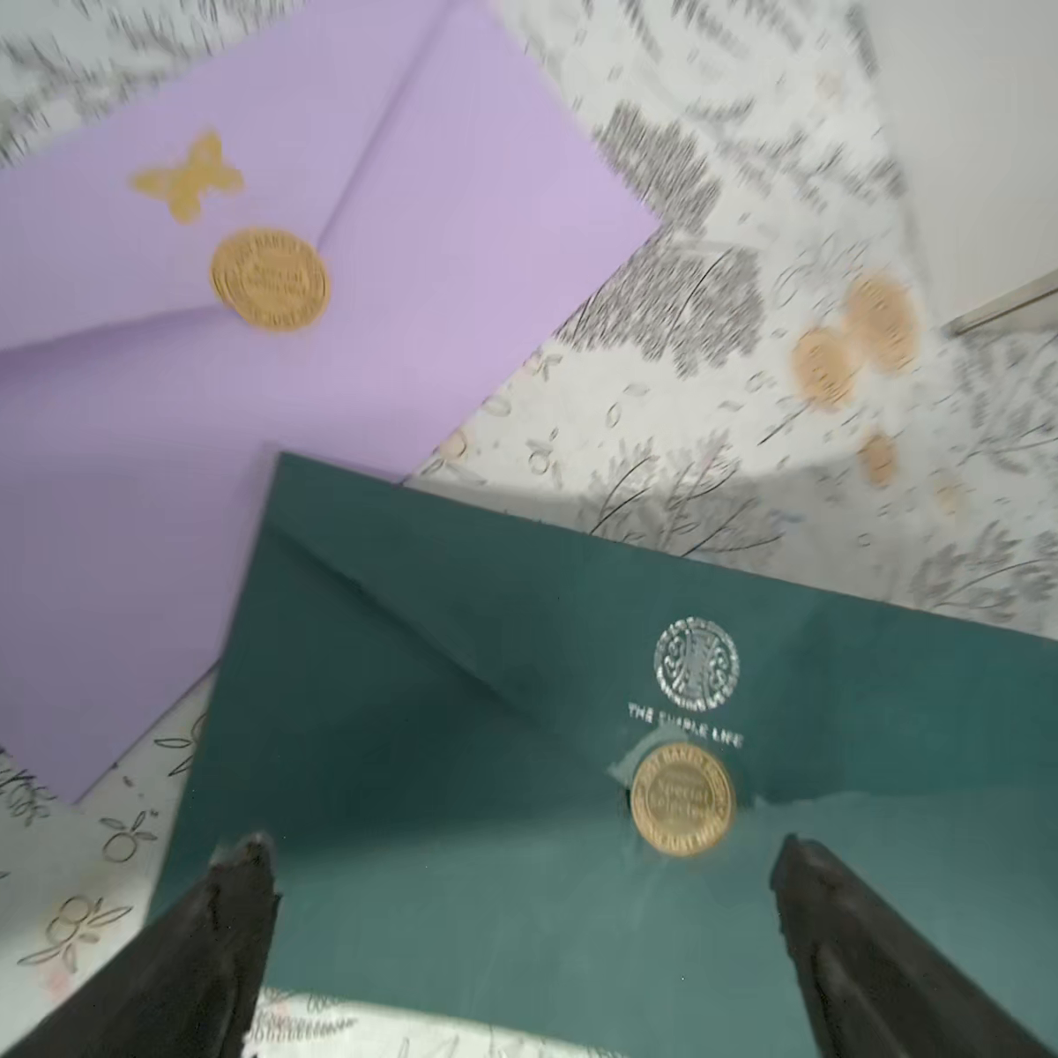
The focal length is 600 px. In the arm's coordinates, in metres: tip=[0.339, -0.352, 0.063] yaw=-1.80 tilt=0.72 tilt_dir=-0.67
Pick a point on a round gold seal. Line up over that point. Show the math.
Round gold seal: pixel (681, 800)
Where the gripper would land: (444, 798)
Offset right in the image ≈ 0.055 m
Offset up in the image ≈ -0.002 m
Image right, in the arm's axes = (cos(yaw), sin(yaw)) = (cos(-1.80), sin(-1.80)) = (-0.227, -0.974)
Image up, in the arm's axes = (-sin(yaw), cos(yaw)) = (0.974, -0.227)
Move = offset right · image right + offset up · image up = 0.055 · (-0.227, -0.974) + (-0.002) · (0.974, -0.227) = (-0.014, -0.053) m
Target = tip + move = (0.339, -0.352) + (-0.014, -0.053) = (0.325, -0.405) m
Length of the move = √((-0.014)² + (-0.053)²) = 0.055 m
Lined up before the move (within 0.02 m)? 0.055 ≥ 0.02, so no
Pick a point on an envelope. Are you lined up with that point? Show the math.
Envelope: pixel (483, 733)
Where the gripper would land: (444, 798)
Offset right in the image ≈ 0.009 m
Offset up in the image ≈ 0.013 m
Image right, in the arm's axes = (cos(yaw), sin(yaw)) = (cos(-1.80), sin(-1.80)) = (-0.227, -0.974)
Image up, in the arm's axes = (-sin(yaw), cos(yaw)) = (0.974, -0.227)
Move = offset right · image right + offset up · image up = 0.009 · (-0.227, -0.974) + 0.013 · (0.974, -0.227) = (0.011, -0.012) m
Target = tip + move = (0.339, -0.352) + (0.011, -0.012) = (0.350, -0.364) m
Length of the move = √(0.011² + (-0.012)²) = 0.016 m
Lined up (within 0.02 m)? 0.016 < 0.02, so yes
